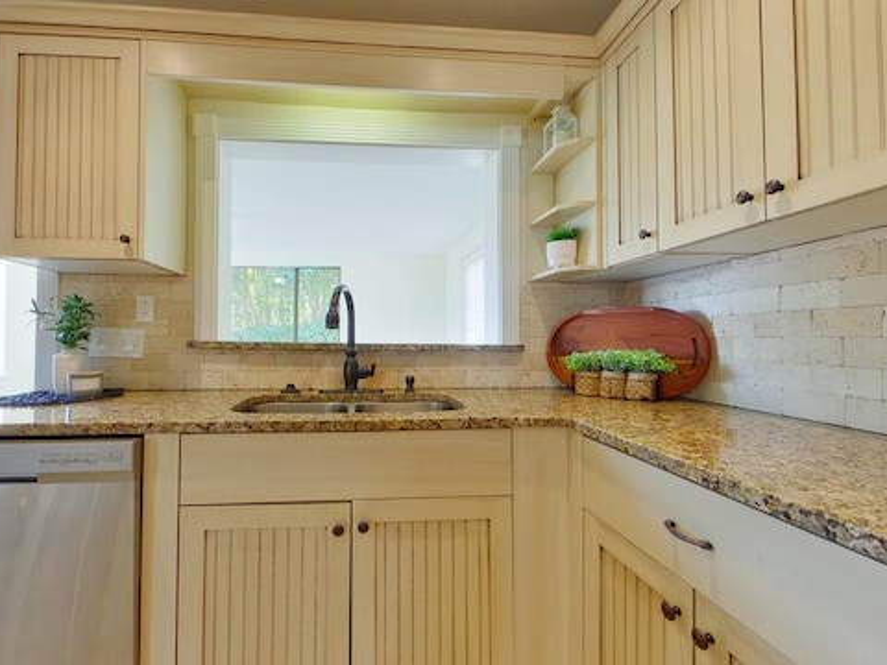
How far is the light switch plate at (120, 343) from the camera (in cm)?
185.0
